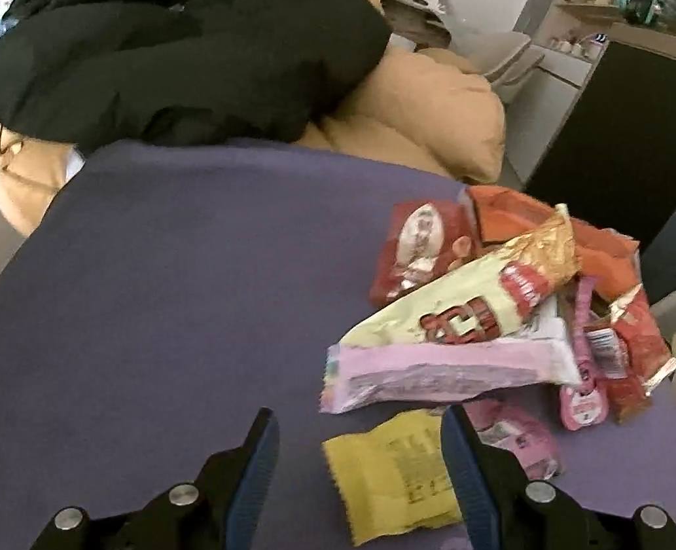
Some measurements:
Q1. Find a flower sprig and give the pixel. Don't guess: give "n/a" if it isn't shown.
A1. n/a

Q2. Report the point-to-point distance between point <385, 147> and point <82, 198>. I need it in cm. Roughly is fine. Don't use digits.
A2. Forty centimetres

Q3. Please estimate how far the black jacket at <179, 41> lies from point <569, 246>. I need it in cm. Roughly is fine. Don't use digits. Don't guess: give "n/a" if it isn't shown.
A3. Forty-one centimetres

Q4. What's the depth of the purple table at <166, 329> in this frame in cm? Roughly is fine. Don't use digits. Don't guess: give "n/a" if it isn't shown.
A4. Nineteen centimetres

